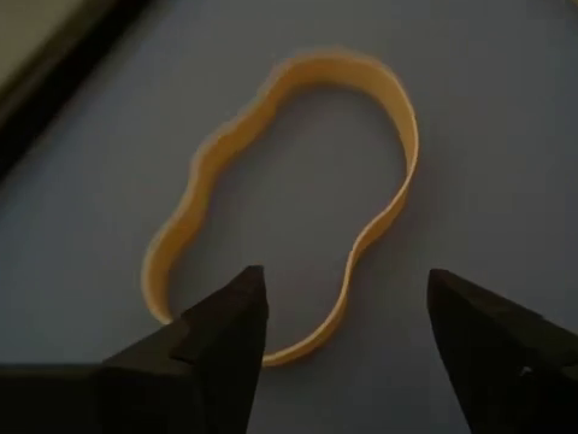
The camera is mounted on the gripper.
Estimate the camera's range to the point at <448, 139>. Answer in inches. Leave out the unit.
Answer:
6.5
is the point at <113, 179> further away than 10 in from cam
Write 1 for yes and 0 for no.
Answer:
0
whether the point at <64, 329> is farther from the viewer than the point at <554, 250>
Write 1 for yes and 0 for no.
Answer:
1
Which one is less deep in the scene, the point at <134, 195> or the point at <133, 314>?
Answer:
point at <133, 314>
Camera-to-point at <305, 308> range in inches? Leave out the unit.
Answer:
5.8
